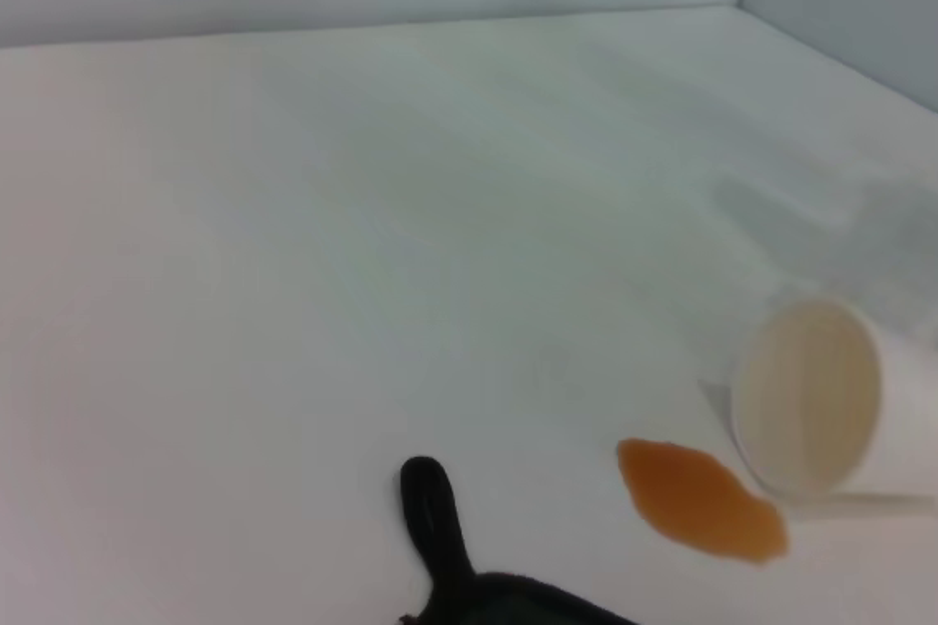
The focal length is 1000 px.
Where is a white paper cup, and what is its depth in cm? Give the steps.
Position in the image: (844, 409)
Opposite edges: (826, 493), (911, 346)
Apparent size = sqrt((911 - 826)^2 + (493 - 346)^2) = 170 px
Physical size: about 6.0 cm
Distance = focal length * physical size / apparent size = 1000 * 6.0 / 170 = 35.3 cm
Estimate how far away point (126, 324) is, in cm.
32.5
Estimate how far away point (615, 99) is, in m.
0.652
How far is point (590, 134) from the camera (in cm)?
59.0
